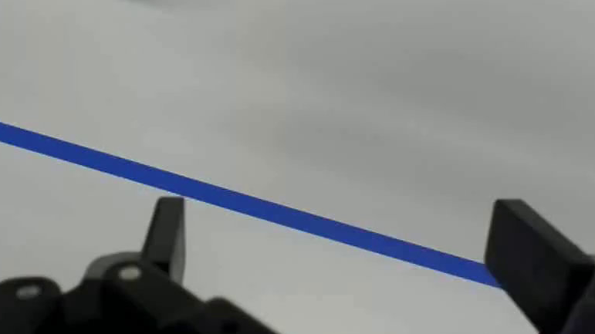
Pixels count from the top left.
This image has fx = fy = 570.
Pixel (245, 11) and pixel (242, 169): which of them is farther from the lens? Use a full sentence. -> Comparing pixel (242, 169) and pixel (245, 11), the more distant object is pixel (242, 169).
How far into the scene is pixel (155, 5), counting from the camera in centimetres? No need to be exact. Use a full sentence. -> Looking through the camera, pixel (155, 5) is about 46 cm away.
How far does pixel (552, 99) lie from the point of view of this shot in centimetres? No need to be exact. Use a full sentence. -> Pixel (552, 99) appears at a camera distance of 48 cm.
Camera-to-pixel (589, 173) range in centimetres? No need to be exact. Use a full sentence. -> In this image, the depth of pixel (589, 173) is roughly 51 cm.
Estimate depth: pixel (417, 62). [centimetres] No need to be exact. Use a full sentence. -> The depth of pixel (417, 62) is 47 cm.
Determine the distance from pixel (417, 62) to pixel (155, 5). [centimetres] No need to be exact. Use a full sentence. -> Measured in 3D, the distance from pixel (417, 62) to pixel (155, 5) is 22 cm.
